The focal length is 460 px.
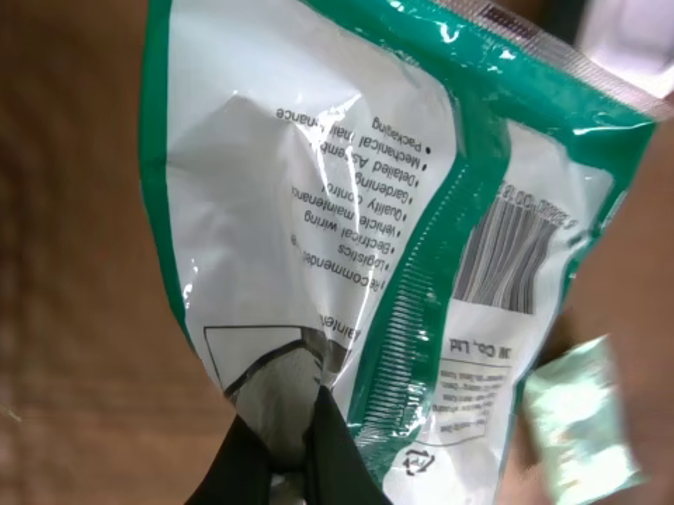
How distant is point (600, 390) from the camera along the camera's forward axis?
0.391 meters

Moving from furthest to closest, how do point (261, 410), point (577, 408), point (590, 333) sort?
point (590, 333), point (577, 408), point (261, 410)

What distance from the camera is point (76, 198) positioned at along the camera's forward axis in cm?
29.9

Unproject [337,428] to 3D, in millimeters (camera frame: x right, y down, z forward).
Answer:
(0, 30, 77)

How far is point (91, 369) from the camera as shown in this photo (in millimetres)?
299

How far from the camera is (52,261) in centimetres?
29.3

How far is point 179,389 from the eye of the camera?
1.039 ft

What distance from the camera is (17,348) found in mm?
285

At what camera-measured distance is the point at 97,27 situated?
30.5 cm

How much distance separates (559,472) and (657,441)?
129mm

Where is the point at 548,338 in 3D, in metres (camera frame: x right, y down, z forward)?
(0.181, 0.075, 0.411)

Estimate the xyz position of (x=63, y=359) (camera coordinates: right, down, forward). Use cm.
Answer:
(-18.7, 7.4, 29.4)

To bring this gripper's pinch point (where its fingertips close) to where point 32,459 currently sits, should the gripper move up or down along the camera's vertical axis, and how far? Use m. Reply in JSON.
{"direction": "down", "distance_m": 0.106}

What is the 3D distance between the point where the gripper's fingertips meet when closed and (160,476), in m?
0.276

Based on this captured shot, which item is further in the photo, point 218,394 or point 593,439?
point 593,439

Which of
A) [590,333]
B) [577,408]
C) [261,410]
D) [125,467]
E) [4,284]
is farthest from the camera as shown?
[590,333]

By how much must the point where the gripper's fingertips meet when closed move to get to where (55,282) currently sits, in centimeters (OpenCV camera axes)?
(-18.2, -1.3, 19.9)

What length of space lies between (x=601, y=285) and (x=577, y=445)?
0.461 feet

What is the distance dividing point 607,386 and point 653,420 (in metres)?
0.095

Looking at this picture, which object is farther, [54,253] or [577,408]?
[577,408]

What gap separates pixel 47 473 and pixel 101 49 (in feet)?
0.971

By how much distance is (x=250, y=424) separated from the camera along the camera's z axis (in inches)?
3.03

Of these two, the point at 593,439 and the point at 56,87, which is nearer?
the point at 56,87

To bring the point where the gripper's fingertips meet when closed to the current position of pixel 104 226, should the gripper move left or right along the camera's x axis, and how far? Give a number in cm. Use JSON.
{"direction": "left", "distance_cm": 15.2}

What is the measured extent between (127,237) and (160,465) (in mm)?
164

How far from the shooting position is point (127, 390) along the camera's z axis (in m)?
0.306

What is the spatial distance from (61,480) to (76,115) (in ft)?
0.826
